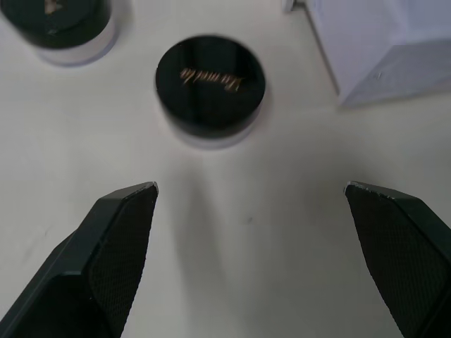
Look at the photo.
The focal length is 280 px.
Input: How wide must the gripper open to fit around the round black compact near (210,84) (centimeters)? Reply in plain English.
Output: A grasp on the round black compact near (210,84) requires a jaw opening of about 5.2 cm.
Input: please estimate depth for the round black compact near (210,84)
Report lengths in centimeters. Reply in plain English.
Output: The distance between the lens and the round black compact near (210,84) is 13.5 cm.
